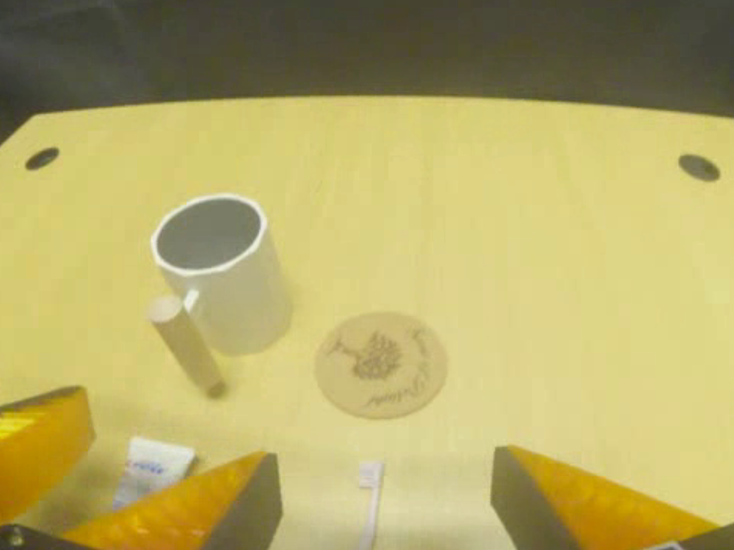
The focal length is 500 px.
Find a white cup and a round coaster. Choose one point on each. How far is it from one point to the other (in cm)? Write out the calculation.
White cup: at (208, 238), depth ≈ 31.7 cm
Round coaster: at (380, 358), depth ≈ 30.4 cm
Offset across the image ≈ 14.3 cm
Depth offset = 31.7 − 30.4 = 1.3 cm
Distance = √(offset across the image² + depth offset²) = √(14.3² + 1.3²) = 14.4 cm
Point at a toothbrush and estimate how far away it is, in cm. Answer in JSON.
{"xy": [373, 466], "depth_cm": 25.1}
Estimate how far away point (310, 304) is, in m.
0.358
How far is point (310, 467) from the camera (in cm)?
25.2
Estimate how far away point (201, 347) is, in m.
0.252
